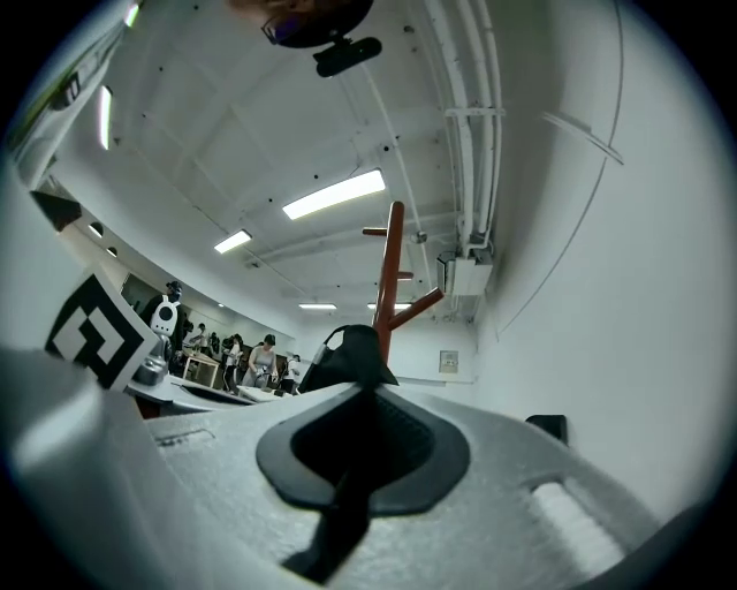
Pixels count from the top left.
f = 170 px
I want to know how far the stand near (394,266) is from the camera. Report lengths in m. 0.30
